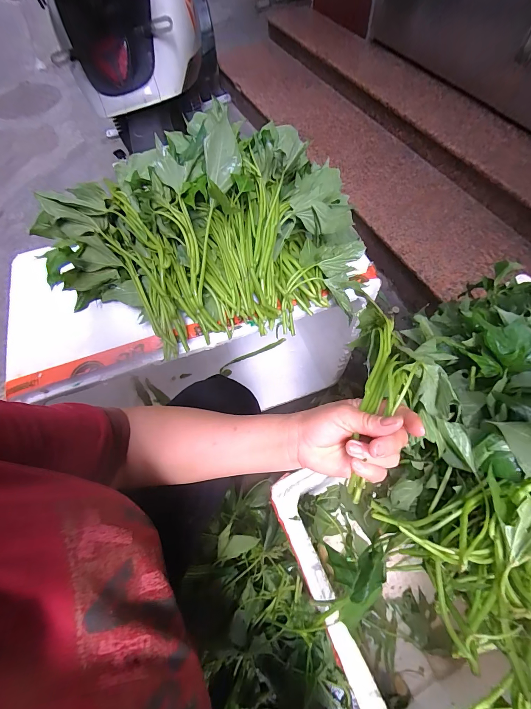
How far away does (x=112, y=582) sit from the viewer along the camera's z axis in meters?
0.214

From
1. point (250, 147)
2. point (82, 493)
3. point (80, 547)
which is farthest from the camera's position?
point (250, 147)

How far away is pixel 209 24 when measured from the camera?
1.307m

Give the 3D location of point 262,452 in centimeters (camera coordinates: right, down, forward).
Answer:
(-0.3, 10.1, 32.5)

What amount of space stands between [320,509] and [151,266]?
609 millimetres

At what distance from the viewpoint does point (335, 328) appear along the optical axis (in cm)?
85.7

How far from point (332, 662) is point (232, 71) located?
6.806ft

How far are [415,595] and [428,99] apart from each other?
1545 mm

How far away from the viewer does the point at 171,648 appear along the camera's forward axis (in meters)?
0.222

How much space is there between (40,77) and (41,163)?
35.92 inches

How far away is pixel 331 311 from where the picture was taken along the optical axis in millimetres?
843

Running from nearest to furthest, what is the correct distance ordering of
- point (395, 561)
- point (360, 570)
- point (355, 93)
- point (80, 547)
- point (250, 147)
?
point (80, 547) < point (360, 570) < point (250, 147) < point (395, 561) < point (355, 93)

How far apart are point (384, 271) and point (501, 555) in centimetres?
91.7

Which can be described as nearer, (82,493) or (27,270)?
(82,493)

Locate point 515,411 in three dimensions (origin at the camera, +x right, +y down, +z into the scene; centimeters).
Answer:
(24.1, 5.5, 30.5)

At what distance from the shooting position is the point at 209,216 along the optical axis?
45.8 centimetres

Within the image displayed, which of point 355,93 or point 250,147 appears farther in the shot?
point 355,93

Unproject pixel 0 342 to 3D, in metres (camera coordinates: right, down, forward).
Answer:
(-0.827, -0.036, 0.984)

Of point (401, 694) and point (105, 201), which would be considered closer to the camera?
point (105, 201)

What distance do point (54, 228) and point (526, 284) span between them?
70.8cm

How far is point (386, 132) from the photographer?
1.202m

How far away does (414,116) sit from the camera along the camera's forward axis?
1124 millimetres

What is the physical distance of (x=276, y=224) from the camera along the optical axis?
0.450 meters
